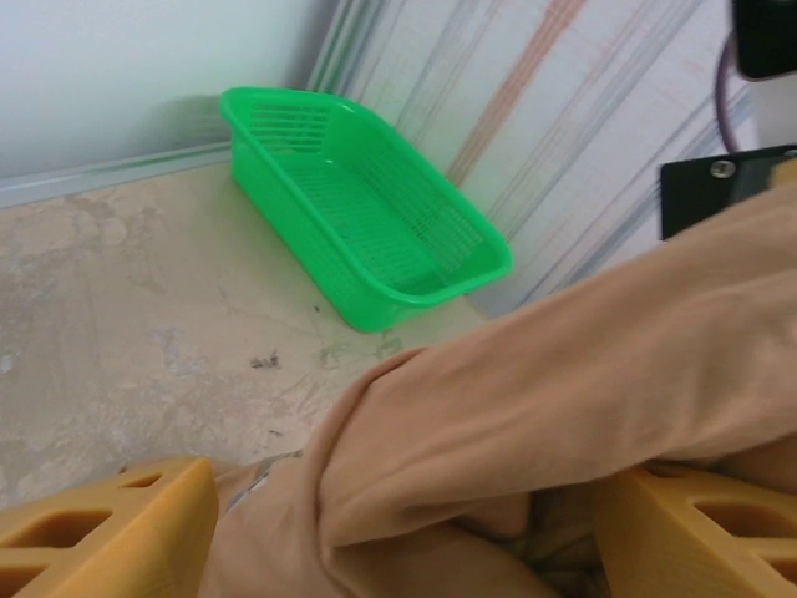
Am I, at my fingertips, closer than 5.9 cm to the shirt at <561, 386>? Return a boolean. True
